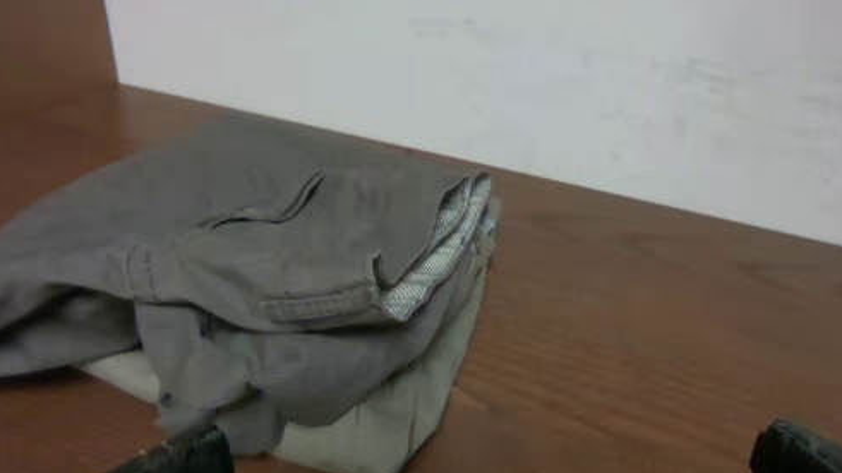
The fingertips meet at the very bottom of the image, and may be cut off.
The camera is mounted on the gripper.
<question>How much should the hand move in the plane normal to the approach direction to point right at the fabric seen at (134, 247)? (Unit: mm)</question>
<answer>167 left / 38 down</answer>
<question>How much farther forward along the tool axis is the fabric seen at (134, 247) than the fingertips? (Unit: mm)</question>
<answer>161</answer>
